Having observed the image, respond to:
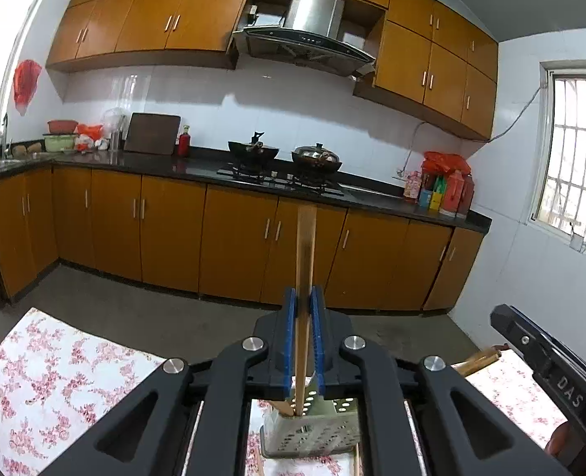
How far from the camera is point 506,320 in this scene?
0.422 feet

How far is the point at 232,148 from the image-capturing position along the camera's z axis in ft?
4.621

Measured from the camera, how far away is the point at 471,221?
1.638 metres

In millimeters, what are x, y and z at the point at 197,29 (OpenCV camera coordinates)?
(-585, -1218, 1063)

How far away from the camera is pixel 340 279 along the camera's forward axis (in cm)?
153.4

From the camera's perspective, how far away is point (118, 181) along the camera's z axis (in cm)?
115.9

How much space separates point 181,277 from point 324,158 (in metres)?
1.101

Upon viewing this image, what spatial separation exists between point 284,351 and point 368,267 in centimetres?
152.5

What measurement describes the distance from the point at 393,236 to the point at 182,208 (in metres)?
1.217

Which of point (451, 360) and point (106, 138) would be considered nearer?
point (451, 360)

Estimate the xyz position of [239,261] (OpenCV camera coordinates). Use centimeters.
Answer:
(-30.1, 13.5, 141.7)

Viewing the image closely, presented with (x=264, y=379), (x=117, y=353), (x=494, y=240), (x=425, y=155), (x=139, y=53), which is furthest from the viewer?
(x=425, y=155)

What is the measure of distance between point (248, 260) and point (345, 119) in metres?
1.213

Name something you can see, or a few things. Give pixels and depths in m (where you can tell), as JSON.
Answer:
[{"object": "grey perforated utensil holder", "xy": [317, 431], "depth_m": 0.216}, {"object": "pink floral cloth", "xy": [54, 375]}, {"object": "wooden chopstick", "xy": [305, 258]}]

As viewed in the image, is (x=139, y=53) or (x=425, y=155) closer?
(x=139, y=53)

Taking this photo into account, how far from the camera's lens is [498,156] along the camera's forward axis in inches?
56.32

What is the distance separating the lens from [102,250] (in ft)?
4.231

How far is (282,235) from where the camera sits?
4.537ft
